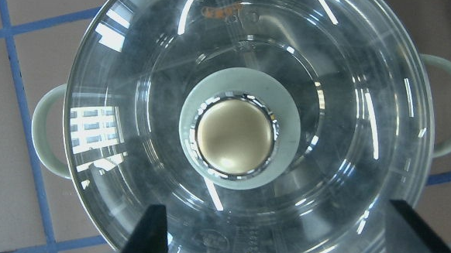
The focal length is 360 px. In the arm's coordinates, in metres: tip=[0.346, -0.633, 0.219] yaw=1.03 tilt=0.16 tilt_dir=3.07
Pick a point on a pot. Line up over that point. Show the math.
Pot: pixel (247, 90)
Going straight down, the gripper lands at: (273, 187)
Error right in the image ≈ -0.014 m
Error up in the image ≈ 0.054 m
Image right, in the arm's axes = (cos(yaw), sin(yaw)) = (cos(1.03), sin(1.03)) = (0.515, 0.857)
Image up, in the arm's axes = (-sin(yaw), cos(yaw)) = (-0.857, 0.515)
Move = error right × image right + error up × image up = -0.014 × (0.515, 0.857) + 0.054 × (-0.857, 0.515) = (-0.053, 0.016) m
Goal = tip + move = (0.346, -0.633) + (-0.053, 0.016) = (0.293, -0.617) m
Length of the move = √((-0.053)² + 0.016²) = 0.055 m
Already lined up (within 0.02 m)? 0.055 ≥ 0.02, so no
